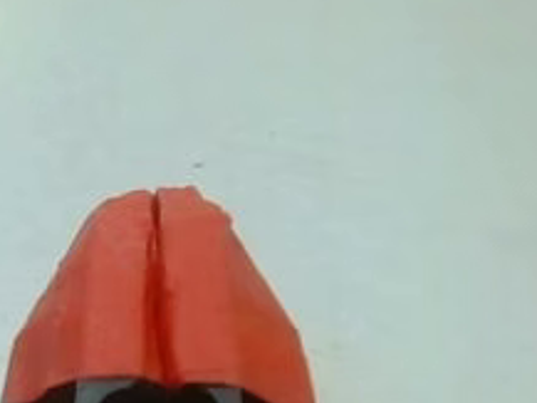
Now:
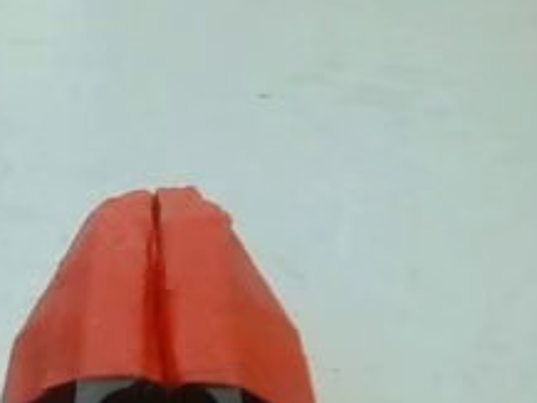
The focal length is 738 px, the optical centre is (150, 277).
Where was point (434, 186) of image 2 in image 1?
[360, 257]
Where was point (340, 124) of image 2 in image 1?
[273, 193]
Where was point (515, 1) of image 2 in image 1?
[440, 61]
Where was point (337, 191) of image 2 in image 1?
[270, 264]
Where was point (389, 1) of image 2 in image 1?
[322, 61]
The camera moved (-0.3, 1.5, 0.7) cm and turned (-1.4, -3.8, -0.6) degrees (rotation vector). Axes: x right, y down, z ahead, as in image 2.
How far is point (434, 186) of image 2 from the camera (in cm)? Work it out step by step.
Same point in image 1: (360, 257)
Lens distortion: small
Without the rotation = (360, 257) rotated by (1.4, 3.8, 0.6) degrees = (415, 241)
Shift in y = 241 - 186 = 55 px
Pixels from centre = 241 - 277 = -36 px
Depth = (focal length * move down - pixels from centre * move ahead) / shift = (738 * 1.5 - (-36) * 0.7) / 55 = (1107 - (-25.2)) / 55 = 1132.2 / 55 = 20.6 cm
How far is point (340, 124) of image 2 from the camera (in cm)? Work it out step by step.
Same point in image 1: (273, 193)
Lens distortion: small
Without the rotation = (273, 193) rotated by (1.4, 3.8, 0.6) degrees = (325, 175)
Shift in y = 175 - 124 = 51 px
Pixels from centre = 175 - 277 = -102 px
Depth = (focal length * move down - pixels from centre * move ahead) / shift = (738 * 1.5 - (-102) * 0.7) / 51 = (1107 - (-71.4)) / 51 = 1178.4 / 51 = 23.1 cm
